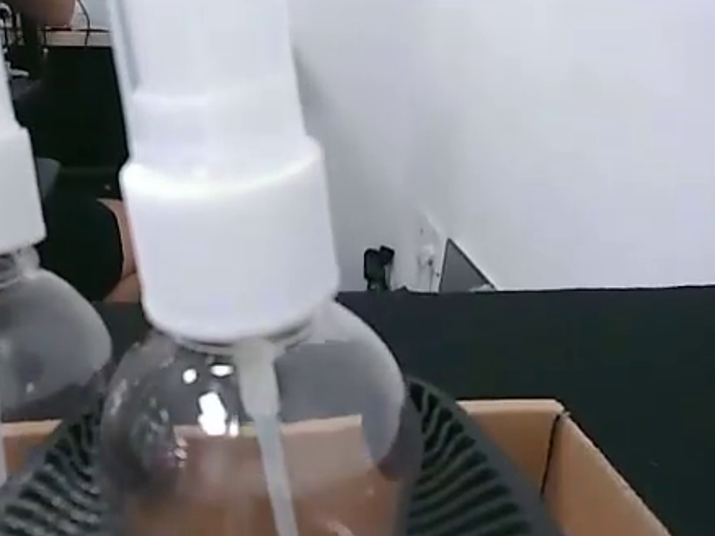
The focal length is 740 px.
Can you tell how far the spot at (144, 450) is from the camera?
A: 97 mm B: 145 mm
A
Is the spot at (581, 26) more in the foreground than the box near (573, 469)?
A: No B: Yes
A
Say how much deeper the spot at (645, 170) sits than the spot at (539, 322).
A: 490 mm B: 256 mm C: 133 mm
A
